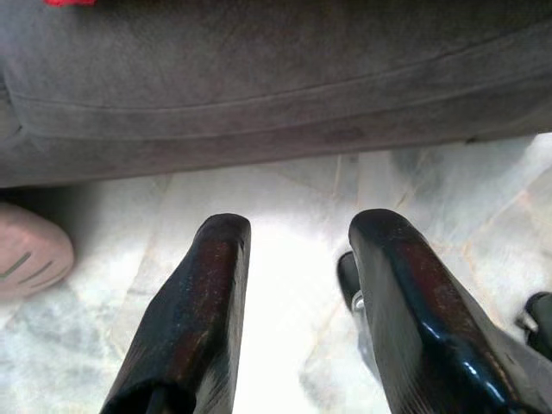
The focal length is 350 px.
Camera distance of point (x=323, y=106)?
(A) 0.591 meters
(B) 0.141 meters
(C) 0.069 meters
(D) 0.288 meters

D

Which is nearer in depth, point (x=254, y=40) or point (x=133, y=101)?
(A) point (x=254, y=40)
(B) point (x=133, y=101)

A

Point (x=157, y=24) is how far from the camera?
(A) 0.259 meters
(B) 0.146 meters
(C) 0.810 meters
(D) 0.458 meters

A

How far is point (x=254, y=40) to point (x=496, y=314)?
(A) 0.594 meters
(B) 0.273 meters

A

